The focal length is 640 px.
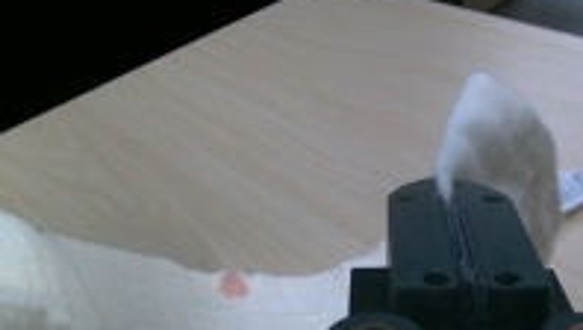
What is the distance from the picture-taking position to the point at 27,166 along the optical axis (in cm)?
52.6

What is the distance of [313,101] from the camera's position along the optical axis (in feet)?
1.659

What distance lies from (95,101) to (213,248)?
26.3 centimetres

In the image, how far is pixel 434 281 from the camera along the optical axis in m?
0.081

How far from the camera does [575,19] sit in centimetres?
186.9

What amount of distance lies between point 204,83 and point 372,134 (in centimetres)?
18.5

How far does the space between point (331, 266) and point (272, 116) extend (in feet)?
0.598

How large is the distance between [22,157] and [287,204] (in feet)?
0.814

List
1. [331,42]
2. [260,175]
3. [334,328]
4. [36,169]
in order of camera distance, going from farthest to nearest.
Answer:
[331,42], [36,169], [260,175], [334,328]

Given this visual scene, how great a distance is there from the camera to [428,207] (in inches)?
4.04

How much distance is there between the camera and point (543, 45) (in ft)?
1.646

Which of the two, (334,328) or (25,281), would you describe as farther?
(25,281)

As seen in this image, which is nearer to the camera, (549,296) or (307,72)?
(549,296)

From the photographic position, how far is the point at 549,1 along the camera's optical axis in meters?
2.004

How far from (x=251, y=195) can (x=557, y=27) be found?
1706mm

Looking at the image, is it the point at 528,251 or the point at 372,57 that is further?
the point at 372,57

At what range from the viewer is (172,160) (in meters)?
0.482

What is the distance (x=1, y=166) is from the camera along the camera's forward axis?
0.535 m

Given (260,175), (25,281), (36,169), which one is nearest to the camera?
(25,281)

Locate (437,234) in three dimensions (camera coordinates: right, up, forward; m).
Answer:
(0.021, -0.010, 0.090)

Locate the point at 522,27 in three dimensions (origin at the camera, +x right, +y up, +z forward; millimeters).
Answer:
(198, 118, 531)

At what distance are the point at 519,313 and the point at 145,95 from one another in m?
0.534

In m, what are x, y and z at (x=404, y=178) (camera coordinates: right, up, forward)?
(0.072, -0.008, 0.401)
